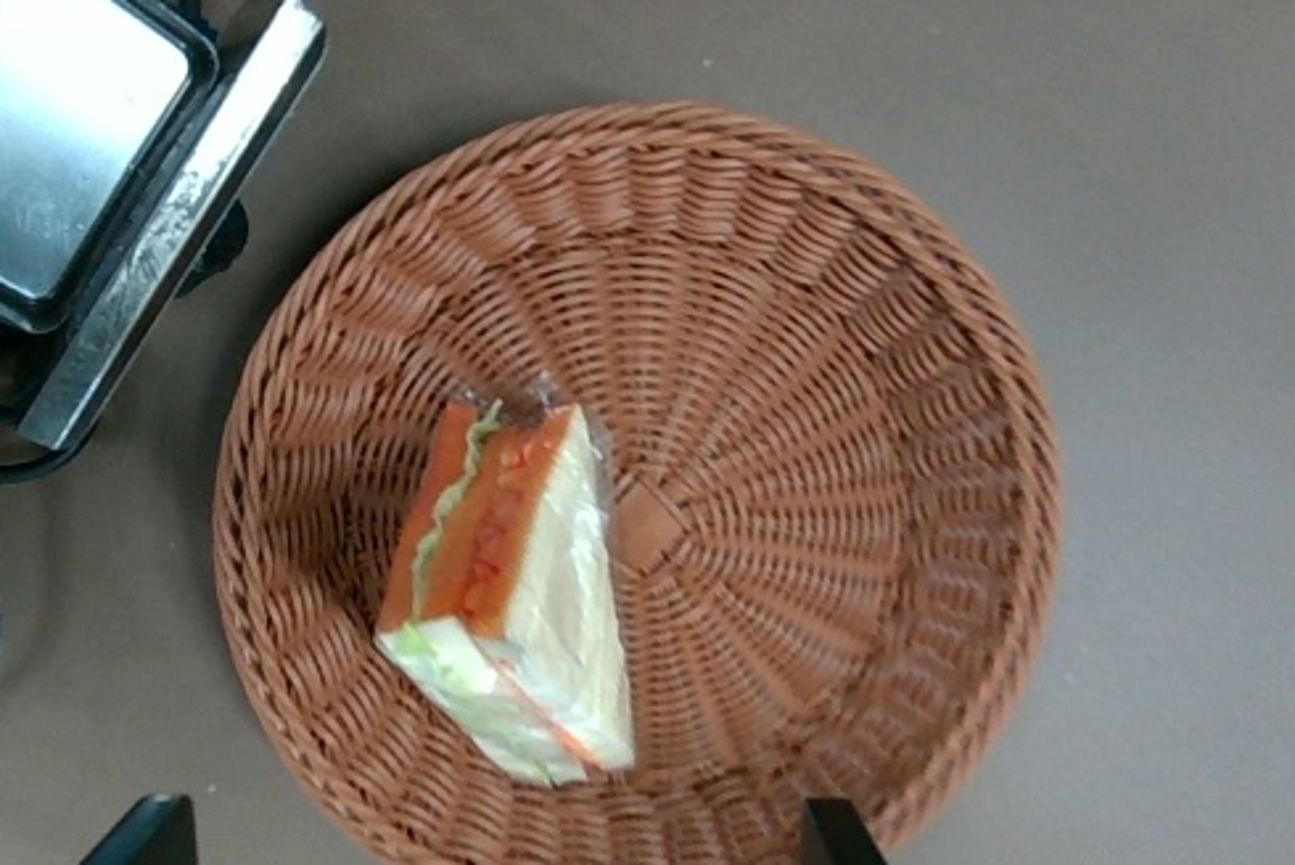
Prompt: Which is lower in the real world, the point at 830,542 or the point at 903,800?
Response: the point at 830,542

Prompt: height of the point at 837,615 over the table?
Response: 1.7 cm

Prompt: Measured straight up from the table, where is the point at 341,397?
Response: 2.4 cm

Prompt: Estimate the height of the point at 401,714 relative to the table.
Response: 1.8 cm

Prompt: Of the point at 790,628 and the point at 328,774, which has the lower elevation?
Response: the point at 790,628

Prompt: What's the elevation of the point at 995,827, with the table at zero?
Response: 0.0 cm

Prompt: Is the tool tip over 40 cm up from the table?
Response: no

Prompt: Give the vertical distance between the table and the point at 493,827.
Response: 3.3 cm

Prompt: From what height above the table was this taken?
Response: 39.7 cm

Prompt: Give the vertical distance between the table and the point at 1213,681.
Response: 0.0 cm

